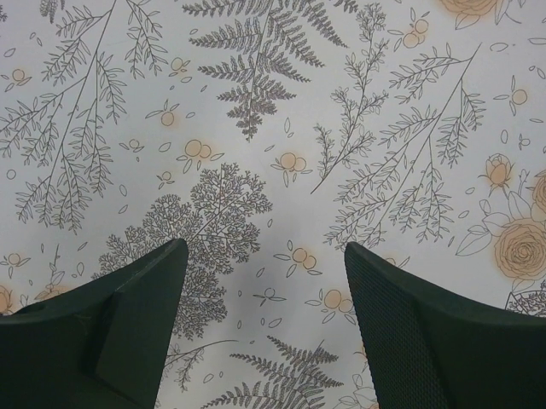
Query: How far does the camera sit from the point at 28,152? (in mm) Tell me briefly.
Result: 210 mm, roughly.
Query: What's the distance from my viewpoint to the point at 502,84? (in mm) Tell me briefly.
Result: 206 mm from the camera.
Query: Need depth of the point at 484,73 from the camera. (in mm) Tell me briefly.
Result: Roughly 205 mm.
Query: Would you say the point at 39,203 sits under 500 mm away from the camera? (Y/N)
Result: Y
